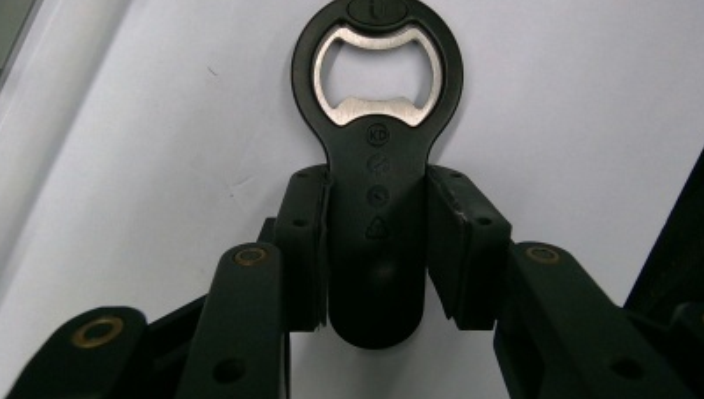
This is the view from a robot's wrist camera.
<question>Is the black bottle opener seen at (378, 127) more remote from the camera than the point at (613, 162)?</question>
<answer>no</answer>
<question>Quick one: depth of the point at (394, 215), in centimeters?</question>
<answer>9.4 centimeters</answer>
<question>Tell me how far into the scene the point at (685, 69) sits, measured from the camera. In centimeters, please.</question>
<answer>11.3 centimeters</answer>
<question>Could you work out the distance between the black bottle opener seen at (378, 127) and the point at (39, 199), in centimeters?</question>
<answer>9.9 centimeters</answer>
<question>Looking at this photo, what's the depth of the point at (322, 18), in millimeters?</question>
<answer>94 millimeters</answer>
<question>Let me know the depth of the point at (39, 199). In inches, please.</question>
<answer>4.3 inches</answer>
